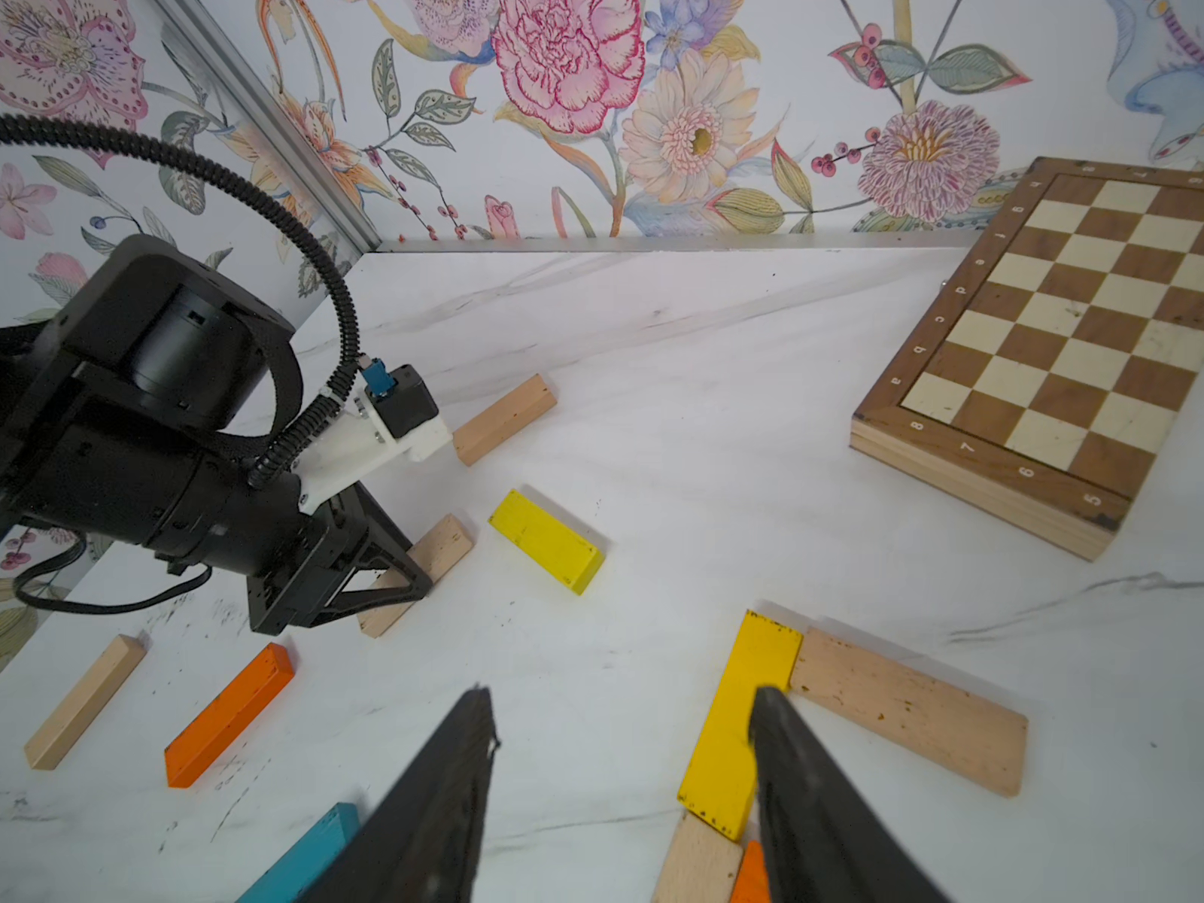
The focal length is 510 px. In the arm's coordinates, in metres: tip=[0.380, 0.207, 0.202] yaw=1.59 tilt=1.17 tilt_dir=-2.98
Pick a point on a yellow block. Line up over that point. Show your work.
Yellow block: pixel (716, 792)
Spot straight below the gripper: (748, 812)
Gap right in the picture ≈ -0.013 m
Gap up in the picture ≈ 0.007 m
Picture right, in the arm's axes = (cos(yaw), sin(yaw)) = (cos(1.59), sin(1.59)) = (-0.019, 1.000)
Picture up, in the arm's axes = (-sin(yaw), cos(yaw)) = (-1.000, -0.019)
Move = gap right × picture right + gap up × picture up = -0.013 × (-0.019, 1.000) + 0.007 × (-1.000, -0.019) = (-0.007, -0.013) m
New position = tip + move = (0.380, 0.207) + (-0.007, -0.013) = (0.373, 0.194) m
Length of the move = √((-0.007)² + (-0.013)²) = 0.015 m
Already lined up (within 0.02 m)? 0.015 < 0.02, so yes
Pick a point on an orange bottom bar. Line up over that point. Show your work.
Orange bottom bar: pixel (224, 719)
Spot straight below the gripper: (748, 812)
Gap right in the picture ≈ -0.342 m
Gap up in the picture ≈ 0.055 m
Picture right, in the arm's axes = (cos(yaw), sin(yaw)) = (cos(1.59), sin(1.59)) = (-0.019, 1.000)
Picture up, in the arm's axes = (-sin(yaw), cos(yaw)) = (-1.000, -0.019)
Move = gap right × picture right + gap up × picture up = -0.342 × (-0.019, 1.000) + 0.055 × (-1.000, -0.019) = (-0.049, -0.343) m
New position = tip + move = (0.380, 0.207) + (-0.049, -0.343) = (0.331, -0.136) m
Length of the move = √((-0.049)² + (-0.343)²) = 0.346 m
Already lined up (within 0.02 m)? 0.346 ≥ 0.02, so no
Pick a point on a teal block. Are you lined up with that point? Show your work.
Teal block: pixel (314, 851)
Spot straight below the gripper: (748, 812)
Gap right in the picture ≈ -0.234 m
Gap up in the picture ≈ -0.013 m
Picture right, in the arm's axes = (cos(yaw), sin(yaw)) = (cos(1.59), sin(1.59)) = (-0.019, 1.000)
Picture up, in the arm's axes = (-sin(yaw), cos(yaw)) = (-1.000, -0.019)
Move = gap right × picture right + gap up × picture up = -0.234 × (-0.019, 1.000) + (-0.013) × (-1.000, -0.019) = (0.017, -0.234) m
New position = tip + move = (0.380, 0.207) + (0.017, -0.234) = (0.397, -0.027) m
Length of the move = √(0.017² + (-0.234)²) = 0.235 m
Lined up (within 0.02 m)? 0.235 ≥ 0.02, so no
